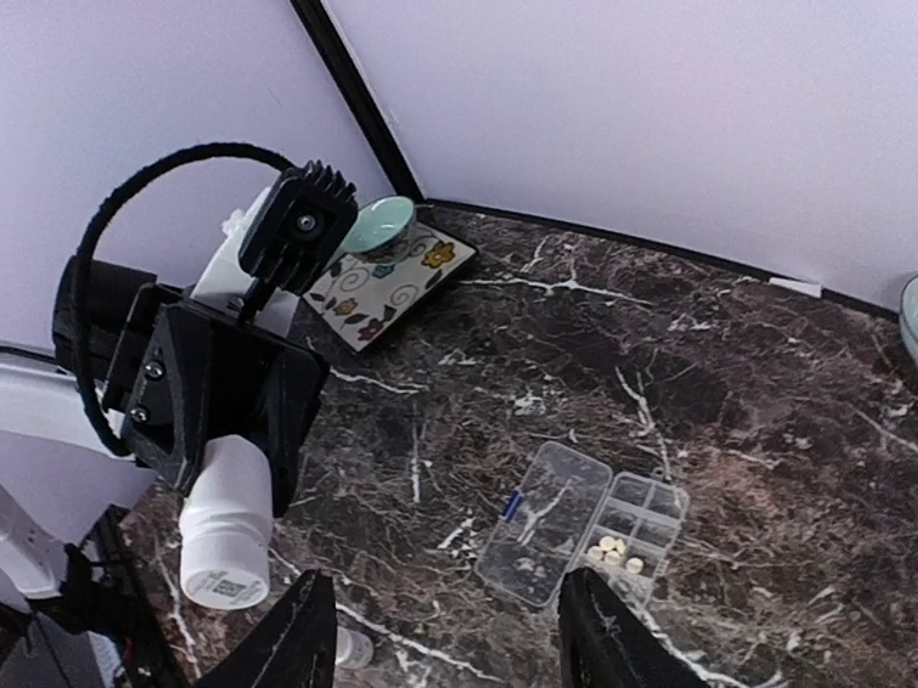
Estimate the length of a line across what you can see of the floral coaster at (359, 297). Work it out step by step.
Real span ≈ 20.4 cm
Edge pixels: (328, 323), (438, 231)
Span in the image = √((438 − 328)² + (323 − 231)²) = 143 px
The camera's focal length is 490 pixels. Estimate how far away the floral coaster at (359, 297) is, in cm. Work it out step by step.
Distance = focal length × real span ÷ span in the image = 490 × 20.4 ÷ 143 = 69.9 cm
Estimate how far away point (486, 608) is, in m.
0.357
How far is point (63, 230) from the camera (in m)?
0.481
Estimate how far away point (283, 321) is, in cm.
23.3
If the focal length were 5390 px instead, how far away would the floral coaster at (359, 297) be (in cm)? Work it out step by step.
Distance = focal length × real span ÷ span in the image = 5390 × 20.4 ÷ 143 = 768.9 cm
